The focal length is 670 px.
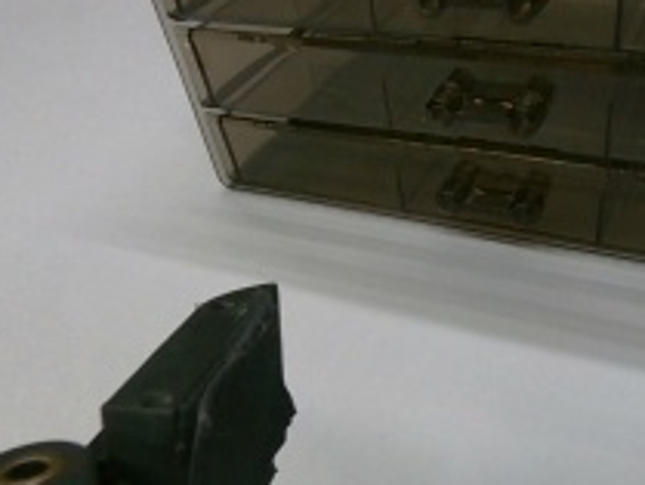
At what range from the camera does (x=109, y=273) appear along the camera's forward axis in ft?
0.854

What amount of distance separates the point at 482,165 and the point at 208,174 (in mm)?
131

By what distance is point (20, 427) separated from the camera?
0.211 m

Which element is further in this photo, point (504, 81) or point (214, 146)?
point (214, 146)

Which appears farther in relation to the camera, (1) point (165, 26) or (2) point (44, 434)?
(1) point (165, 26)

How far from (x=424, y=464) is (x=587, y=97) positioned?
0.111 meters

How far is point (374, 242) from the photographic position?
0.798ft

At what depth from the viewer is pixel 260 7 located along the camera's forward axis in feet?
0.726

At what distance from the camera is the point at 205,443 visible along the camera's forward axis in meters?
0.068

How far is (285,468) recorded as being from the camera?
18.0cm

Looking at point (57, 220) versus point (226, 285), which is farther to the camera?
point (57, 220)

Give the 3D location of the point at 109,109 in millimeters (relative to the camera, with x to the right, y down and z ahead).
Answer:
(-104, -66, 364)

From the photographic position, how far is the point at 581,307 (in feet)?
0.652

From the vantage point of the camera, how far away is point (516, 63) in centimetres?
18.7

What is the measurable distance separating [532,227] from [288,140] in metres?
0.093

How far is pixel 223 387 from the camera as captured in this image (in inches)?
2.92

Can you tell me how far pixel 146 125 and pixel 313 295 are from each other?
157 millimetres

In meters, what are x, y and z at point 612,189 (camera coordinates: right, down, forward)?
(0.089, -0.016, 0.196)

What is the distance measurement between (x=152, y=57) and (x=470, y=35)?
0.849 feet

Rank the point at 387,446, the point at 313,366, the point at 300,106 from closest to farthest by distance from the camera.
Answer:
the point at 387,446 → the point at 313,366 → the point at 300,106

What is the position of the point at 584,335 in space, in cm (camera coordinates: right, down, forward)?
(7.9, 2.8, 19.1)

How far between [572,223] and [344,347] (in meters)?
0.084

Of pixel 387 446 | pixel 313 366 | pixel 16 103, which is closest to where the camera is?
pixel 387 446
